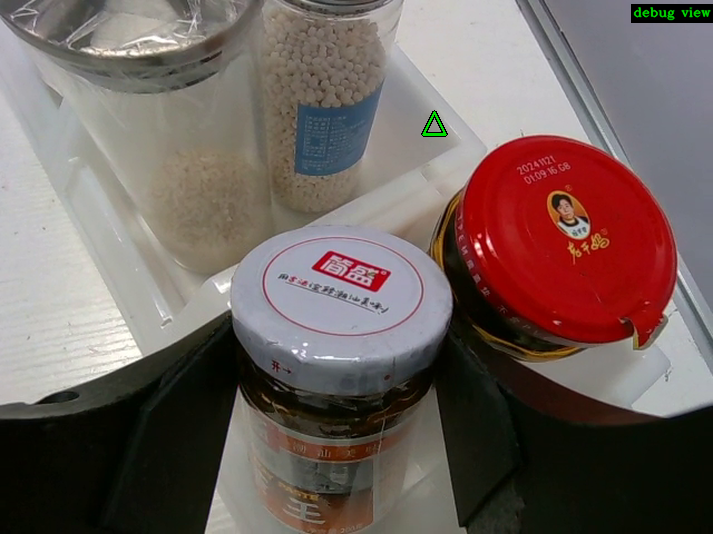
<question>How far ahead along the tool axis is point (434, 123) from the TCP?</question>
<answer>7.7 in</answer>
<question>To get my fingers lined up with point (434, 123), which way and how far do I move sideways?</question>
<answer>right 2.4 in</answer>
